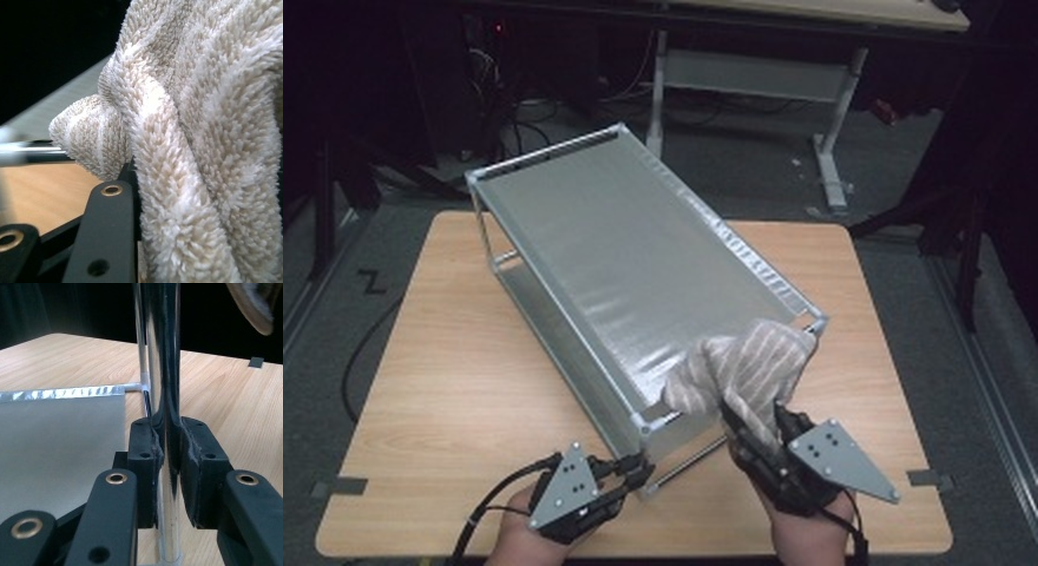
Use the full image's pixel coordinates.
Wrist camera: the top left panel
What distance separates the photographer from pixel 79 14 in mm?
1359

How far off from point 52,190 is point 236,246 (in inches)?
16.66

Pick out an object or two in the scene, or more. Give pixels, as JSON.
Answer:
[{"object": "towel", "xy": [238, 118]}]

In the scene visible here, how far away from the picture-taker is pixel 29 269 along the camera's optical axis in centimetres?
5.8

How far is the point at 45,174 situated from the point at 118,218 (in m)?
0.465

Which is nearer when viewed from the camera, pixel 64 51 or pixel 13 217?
pixel 13 217

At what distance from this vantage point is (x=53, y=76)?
4.342 feet

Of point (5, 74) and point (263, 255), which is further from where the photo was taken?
point (5, 74)

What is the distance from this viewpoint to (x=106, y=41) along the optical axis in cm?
149.1

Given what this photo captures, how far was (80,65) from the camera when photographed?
1.427 metres

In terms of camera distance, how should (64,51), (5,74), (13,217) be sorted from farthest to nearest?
1. (64,51)
2. (5,74)
3. (13,217)

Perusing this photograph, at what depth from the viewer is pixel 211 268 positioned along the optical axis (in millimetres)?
61

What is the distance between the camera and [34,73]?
1246 mm

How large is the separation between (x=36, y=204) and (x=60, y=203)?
37 mm

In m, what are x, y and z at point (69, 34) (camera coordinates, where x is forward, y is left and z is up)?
(1.345, 0.354, 0.533)

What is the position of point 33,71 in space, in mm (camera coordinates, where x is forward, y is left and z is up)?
(1242, 479, 318)

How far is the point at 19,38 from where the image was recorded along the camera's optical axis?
1.170 metres
